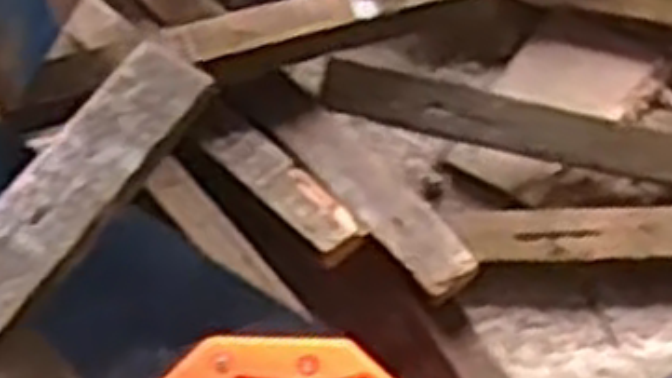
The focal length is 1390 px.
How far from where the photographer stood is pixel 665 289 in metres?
0.776

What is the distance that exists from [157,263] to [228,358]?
0.215 ft

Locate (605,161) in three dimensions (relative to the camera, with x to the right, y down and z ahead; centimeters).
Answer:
(15.1, -1.5, 79.5)

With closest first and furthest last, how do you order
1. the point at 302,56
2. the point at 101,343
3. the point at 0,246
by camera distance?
the point at 0,246
the point at 101,343
the point at 302,56

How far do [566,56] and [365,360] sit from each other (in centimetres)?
25.9

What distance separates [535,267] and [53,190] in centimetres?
35.5

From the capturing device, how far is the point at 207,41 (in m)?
0.753

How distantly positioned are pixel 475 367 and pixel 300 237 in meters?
0.111

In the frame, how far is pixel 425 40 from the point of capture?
839mm

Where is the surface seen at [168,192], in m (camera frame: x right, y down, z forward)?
(-0.088, 0.002, 0.732)

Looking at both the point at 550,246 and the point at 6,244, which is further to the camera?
the point at 550,246

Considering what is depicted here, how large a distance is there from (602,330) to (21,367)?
0.315 meters

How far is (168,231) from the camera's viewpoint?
0.720 m

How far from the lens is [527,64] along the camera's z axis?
84.4 centimetres

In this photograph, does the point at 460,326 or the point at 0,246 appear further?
the point at 460,326

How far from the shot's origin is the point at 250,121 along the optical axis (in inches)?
29.94

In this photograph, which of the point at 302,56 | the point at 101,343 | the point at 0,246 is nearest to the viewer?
the point at 0,246

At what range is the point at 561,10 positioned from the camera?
2.761 ft

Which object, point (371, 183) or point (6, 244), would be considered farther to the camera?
point (371, 183)

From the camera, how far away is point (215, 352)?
690 mm

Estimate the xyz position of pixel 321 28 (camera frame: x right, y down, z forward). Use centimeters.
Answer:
(-0.8, -8.7, 76.0)

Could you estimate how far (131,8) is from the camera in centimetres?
82.8

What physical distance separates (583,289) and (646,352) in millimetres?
49
